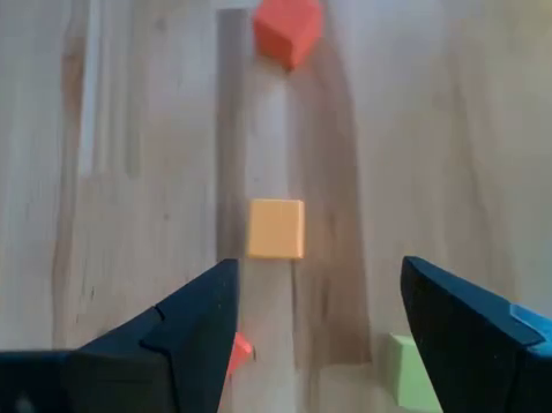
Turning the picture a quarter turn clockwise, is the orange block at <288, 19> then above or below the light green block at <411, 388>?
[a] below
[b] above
b
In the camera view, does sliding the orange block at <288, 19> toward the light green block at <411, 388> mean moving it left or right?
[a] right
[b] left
a
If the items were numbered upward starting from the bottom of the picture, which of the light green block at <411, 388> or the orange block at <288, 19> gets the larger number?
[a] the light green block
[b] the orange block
b
